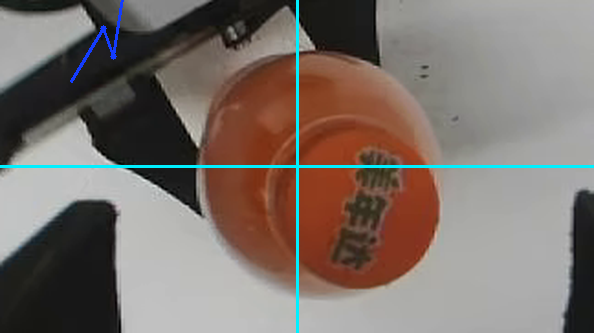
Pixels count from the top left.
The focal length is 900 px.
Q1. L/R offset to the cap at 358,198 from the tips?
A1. right: 2 millimeters

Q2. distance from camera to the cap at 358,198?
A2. 162 millimeters

